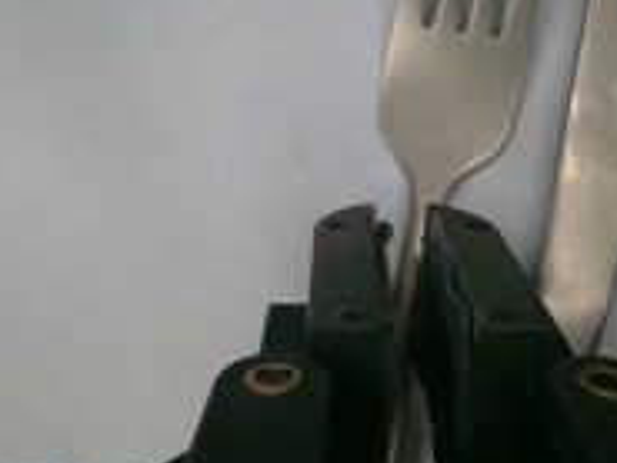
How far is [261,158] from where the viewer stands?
126 mm

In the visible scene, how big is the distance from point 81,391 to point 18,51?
2.52 inches

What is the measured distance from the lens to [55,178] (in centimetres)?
13.0

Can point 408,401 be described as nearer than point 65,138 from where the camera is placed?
Yes

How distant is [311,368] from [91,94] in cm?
8.4

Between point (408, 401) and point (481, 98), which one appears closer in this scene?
point (408, 401)

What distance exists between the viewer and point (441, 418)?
79 mm

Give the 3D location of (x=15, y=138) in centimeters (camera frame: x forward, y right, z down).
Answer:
(13.2, -5.3, -1.7)

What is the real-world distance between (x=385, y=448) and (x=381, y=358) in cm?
1.1

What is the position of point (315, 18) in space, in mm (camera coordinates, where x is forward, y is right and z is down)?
(130, 1, -39)

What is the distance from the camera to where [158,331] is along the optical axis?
122 millimetres

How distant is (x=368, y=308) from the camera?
7.5 cm

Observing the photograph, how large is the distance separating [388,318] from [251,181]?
5.6cm

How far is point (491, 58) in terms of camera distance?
12.2 centimetres

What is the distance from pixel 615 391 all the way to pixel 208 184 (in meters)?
0.08

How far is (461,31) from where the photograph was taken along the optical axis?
0.412 feet

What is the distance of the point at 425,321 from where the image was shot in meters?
0.09

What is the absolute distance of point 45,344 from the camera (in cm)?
12.4

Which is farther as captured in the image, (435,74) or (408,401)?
(435,74)

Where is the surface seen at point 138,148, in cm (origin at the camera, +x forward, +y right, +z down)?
(12.9, -3.0, -1.5)

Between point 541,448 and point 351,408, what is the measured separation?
0.02 meters
